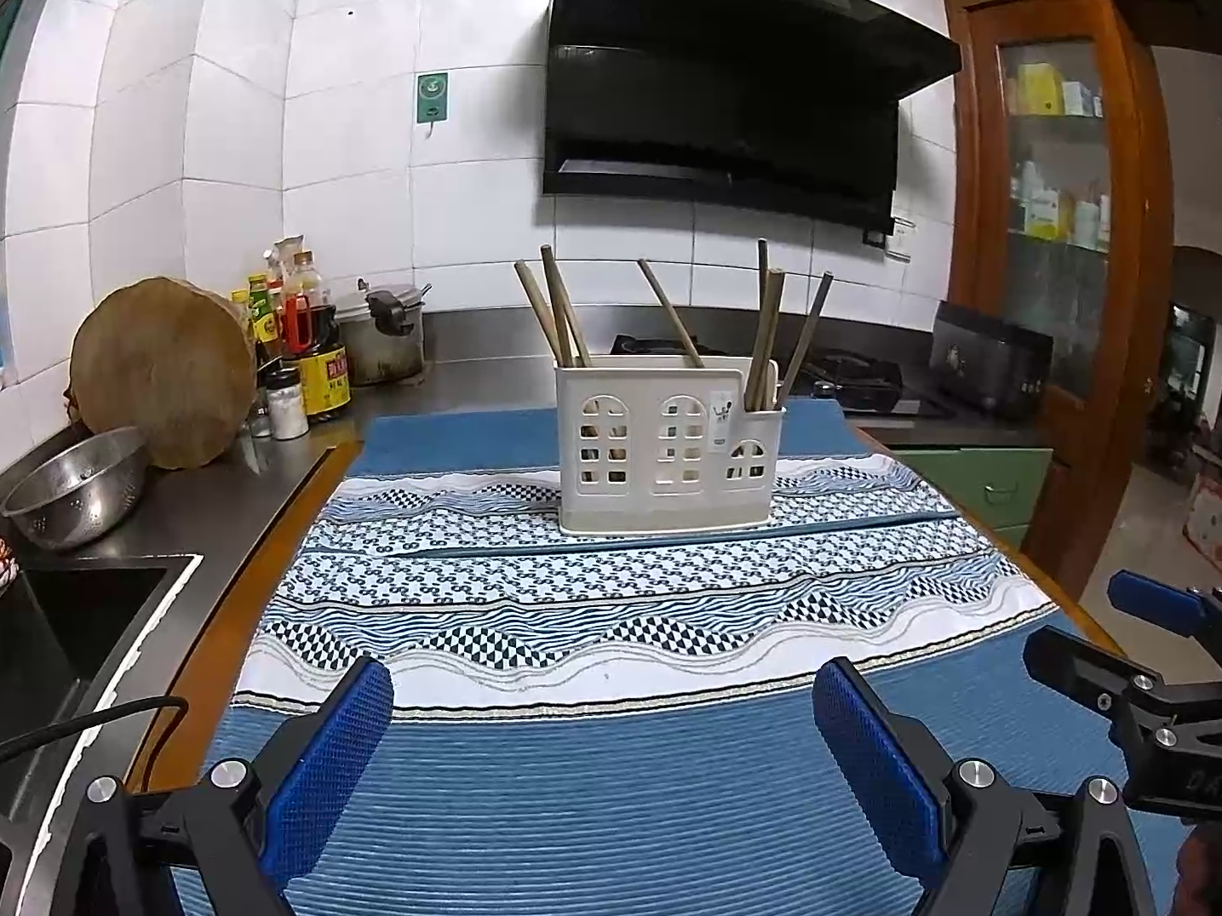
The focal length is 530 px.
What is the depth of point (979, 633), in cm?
33.3
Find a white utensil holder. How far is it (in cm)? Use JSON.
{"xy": [660, 449], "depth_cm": 41.8}
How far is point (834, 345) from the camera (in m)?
1.266
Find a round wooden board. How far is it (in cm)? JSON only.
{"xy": [163, 360], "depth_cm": 54.0}
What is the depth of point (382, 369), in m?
0.944
